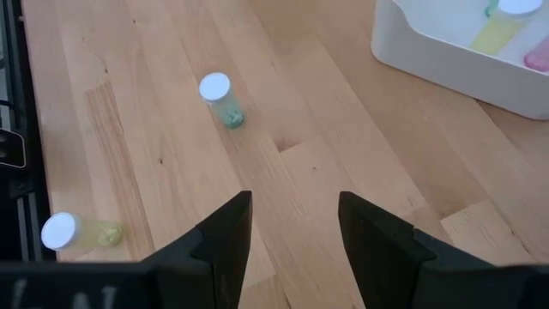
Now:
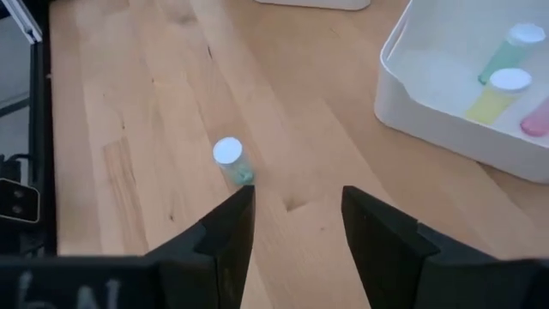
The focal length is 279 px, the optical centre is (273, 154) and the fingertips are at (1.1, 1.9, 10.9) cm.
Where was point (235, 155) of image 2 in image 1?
[223, 91]
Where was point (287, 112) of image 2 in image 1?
[279, 50]
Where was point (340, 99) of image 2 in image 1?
[334, 35]
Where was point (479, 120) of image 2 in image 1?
[483, 51]
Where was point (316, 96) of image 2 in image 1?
[310, 32]
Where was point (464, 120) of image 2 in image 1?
[465, 50]
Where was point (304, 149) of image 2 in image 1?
[297, 89]
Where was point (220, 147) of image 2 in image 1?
[207, 83]
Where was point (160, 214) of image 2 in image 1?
[150, 158]
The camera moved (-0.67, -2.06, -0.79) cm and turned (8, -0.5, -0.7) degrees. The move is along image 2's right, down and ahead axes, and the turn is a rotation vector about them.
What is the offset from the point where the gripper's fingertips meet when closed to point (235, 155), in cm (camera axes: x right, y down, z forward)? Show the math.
Same point in image 1: (223, 91)
Lens distortion: small
With the camera's turn undone = (223, 91) rotated by (-8, 0.5, 0.7) degrees = (227, 130)
Parallax in y = 130 - 155 = -25 px
Pixels from centre = 130 - 154 = -24 px
Depth = (focal length * move down - pixels from centre * move ahead) / parallax = (279 * (-2.06) - (-24) * (-0.79)) / (-25) = (-574.74 - 18.96) / (-25) = -593.7 / (-25) = 23.7 cm
Right of the camera = (x - centre x) * depth / focal length = (235 - 273) * 23.7 / 279 = -3.2 cm
Down from the camera = (y - centre y) * depth / focal length = (155 - 154) * 23.7 / 279 = 0.1 cm
Offset = (right, down, depth) - fingertips = (-3.2, 0.1, 23.7) - (1.1, 1.9, 10.9) = (-4.3, -1.8, 12.8) cm
Would the fingertips close on that exact spot? no
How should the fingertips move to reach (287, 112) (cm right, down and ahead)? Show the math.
Same point in image 1: (279, 50)
Lens distortion: small
With the camera's turn undone = (279, 50) rotated by (-8, 0.5, 0.7) degrees = (282, 93)
Parallax in y = 93 - 112 = -19 px
Pixels from centre = 93 - 154 = -61 px
Depth = (focal length * move down - pixels from centre * move ahead) / parallax = (279 * (-2.06) - (-61) * (-0.79)) / (-19) = (-574.74 - 48.19) / (-19) = -622.93 / (-19) = 32.8 cm
Right of the camera = (x - centre x) * depth / focal length = (287 - 273) * 32.8 / 279 = 1.6 cm
Down from the camera = (y - centre y) * depth / focal length = (112 - 154) * 32.8 / 279 = -4.9 cm
Offset = (right, down, depth) - fingertips = (1.6, -4.9, 32.8) - (1.1, 1.9, 10.9) = (0.5, -6.8, 21.9) cm
Would the fingertips close on that exact spot? no
